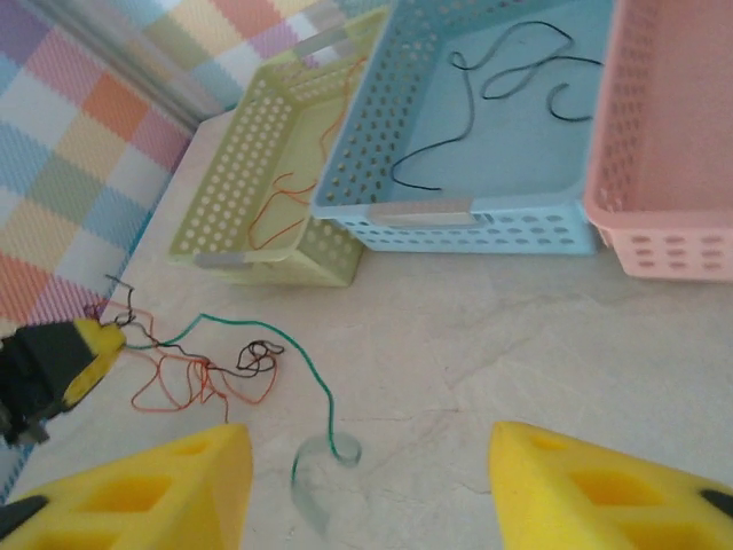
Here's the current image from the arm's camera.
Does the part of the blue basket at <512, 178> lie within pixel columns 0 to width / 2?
no
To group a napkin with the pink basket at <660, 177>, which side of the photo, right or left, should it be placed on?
right
